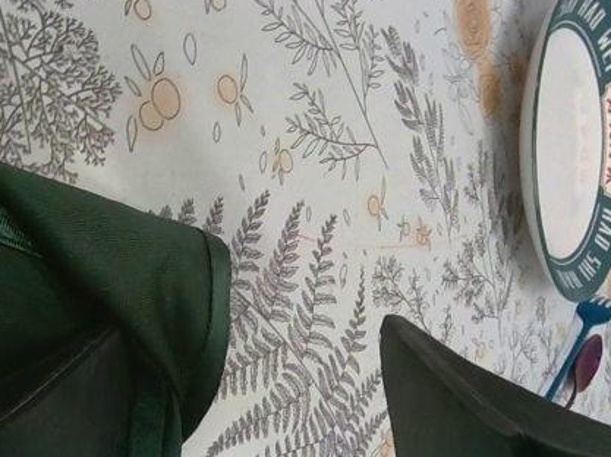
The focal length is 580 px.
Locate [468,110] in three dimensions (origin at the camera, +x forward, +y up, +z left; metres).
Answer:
(0.303, 0.060, -0.082)

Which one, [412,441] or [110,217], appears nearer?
[412,441]

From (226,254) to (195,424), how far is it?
5.3 centimetres

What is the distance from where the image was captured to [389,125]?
24.9cm

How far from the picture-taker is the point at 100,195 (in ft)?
0.485

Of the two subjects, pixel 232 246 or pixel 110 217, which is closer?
pixel 110 217

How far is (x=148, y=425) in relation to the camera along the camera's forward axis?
150 mm

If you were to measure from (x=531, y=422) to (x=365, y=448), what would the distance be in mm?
177

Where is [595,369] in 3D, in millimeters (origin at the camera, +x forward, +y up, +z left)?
(466, -112, -229)

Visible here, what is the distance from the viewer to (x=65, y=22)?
140 mm

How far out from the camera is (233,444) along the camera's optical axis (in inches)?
7.36

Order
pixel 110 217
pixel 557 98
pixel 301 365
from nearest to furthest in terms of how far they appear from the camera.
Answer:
pixel 110 217
pixel 301 365
pixel 557 98

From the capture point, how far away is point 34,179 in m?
0.129

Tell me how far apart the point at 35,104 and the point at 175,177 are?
0.145 feet

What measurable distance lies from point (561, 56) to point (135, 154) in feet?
1.043

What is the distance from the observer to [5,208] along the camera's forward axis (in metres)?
0.123

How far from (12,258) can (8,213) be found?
1.0 cm

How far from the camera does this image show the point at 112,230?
5.55 inches

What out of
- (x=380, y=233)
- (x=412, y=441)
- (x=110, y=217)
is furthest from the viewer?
(x=380, y=233)

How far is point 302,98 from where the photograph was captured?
8.15 inches

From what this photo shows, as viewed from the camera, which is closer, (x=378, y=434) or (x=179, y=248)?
(x=179, y=248)

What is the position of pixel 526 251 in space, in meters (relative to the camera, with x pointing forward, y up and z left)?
(0.371, -0.015, -0.138)

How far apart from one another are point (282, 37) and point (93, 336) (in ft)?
0.403
